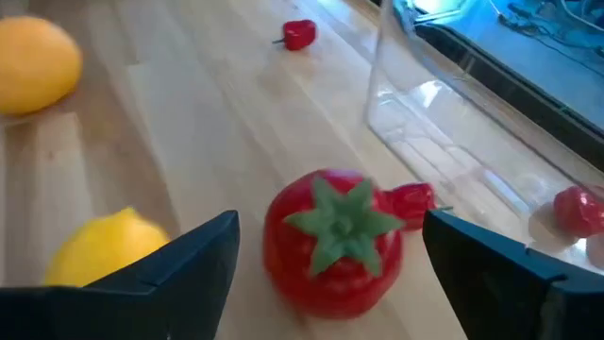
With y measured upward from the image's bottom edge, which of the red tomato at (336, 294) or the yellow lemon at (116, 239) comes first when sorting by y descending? the yellow lemon
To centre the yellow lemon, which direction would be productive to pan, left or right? left
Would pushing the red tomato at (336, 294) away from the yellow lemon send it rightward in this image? yes
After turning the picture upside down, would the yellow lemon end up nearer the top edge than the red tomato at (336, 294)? no
